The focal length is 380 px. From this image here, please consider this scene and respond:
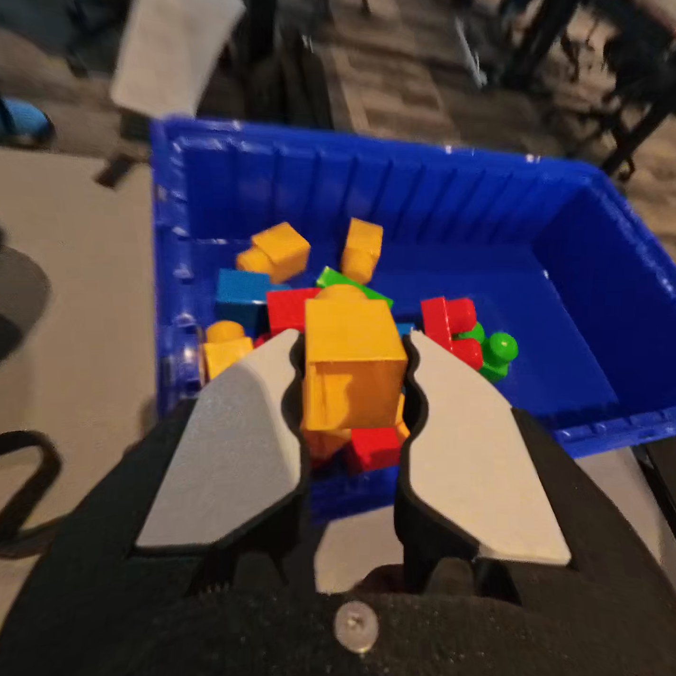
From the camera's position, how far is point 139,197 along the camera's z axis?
366mm

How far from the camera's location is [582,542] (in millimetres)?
61

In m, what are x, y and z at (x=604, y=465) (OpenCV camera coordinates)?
(0.240, 0.116, 0.325)

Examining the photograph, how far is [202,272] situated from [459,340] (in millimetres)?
220

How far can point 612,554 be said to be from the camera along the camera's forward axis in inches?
2.35

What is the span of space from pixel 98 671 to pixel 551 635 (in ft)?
0.185

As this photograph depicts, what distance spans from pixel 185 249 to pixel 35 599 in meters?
0.198

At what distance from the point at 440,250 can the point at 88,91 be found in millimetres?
1836

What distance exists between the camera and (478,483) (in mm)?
72

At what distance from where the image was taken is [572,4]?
2344 millimetres

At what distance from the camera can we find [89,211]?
34.3 cm

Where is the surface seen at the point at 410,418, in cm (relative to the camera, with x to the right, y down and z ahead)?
(2.0, 2.3, 10.3)

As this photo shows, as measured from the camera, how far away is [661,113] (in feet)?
5.898

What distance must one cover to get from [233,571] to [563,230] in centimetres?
47.6

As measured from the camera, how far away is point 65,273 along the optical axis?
12.06 inches

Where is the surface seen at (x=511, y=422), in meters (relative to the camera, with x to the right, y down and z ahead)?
(0.041, 0.020, 0.087)

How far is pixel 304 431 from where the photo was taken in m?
0.226

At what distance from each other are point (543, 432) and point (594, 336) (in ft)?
1.239
